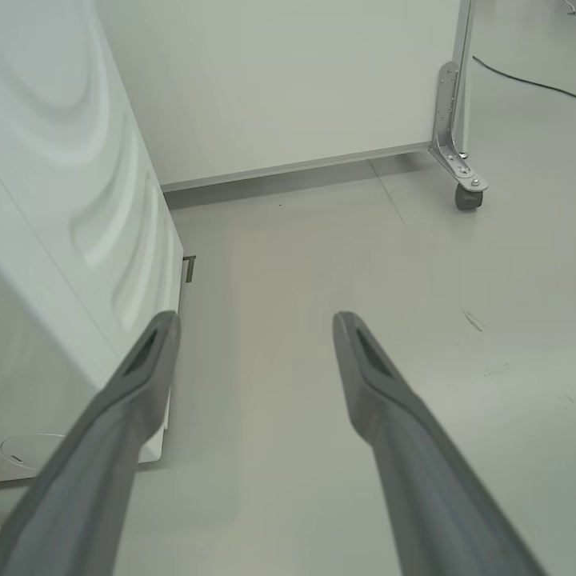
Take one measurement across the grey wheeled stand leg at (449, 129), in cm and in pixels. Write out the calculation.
Physical size ≈ 25.5 cm
Opposite edges: (438, 84), (469, 210)
Apparent size = sqrt((469 - 438)^2 + (210 - 84)^2) = 130 px
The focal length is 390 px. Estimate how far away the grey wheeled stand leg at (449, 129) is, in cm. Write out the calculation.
Depth = focal length * physical size / apparent size = 390 * 25.5 / 130 = 76.5 cm
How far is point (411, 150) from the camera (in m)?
0.836
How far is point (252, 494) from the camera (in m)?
0.467
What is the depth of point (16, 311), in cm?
28.1
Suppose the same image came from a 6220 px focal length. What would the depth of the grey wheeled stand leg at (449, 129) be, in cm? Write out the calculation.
Depth = focal length * physical size / apparent size = 6220 * 25.5 / 130 = 1220.1 cm
